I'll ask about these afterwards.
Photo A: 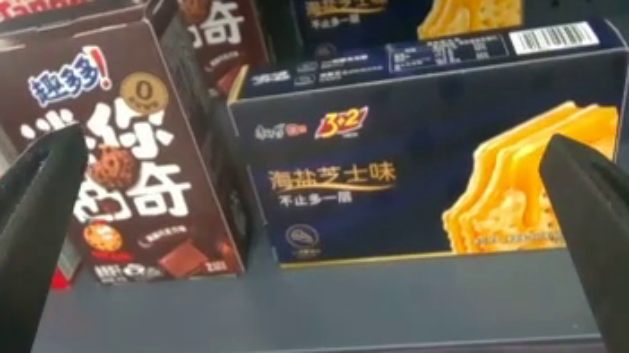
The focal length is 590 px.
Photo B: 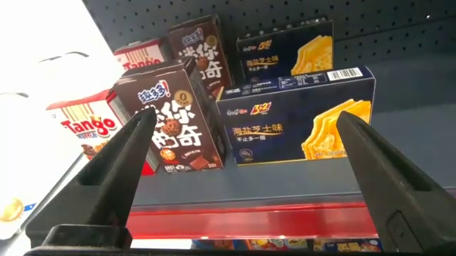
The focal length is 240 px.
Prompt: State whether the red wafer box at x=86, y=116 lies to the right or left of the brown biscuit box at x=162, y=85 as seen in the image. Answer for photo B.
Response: left

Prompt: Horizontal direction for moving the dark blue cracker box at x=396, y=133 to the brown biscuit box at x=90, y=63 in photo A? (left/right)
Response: left

